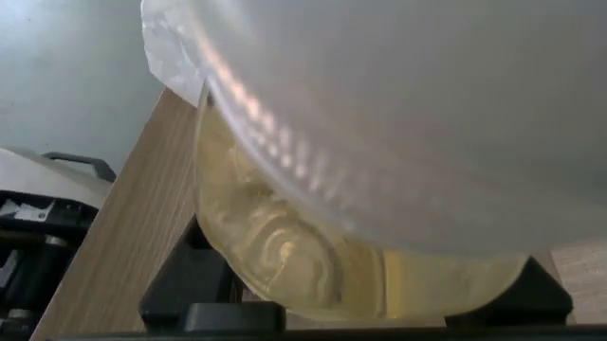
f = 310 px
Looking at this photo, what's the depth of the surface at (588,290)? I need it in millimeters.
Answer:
~281 mm
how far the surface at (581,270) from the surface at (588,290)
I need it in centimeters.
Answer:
~1.8 cm
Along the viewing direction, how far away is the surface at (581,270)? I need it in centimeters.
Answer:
~29.1 cm
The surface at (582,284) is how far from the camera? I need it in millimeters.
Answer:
~286 mm
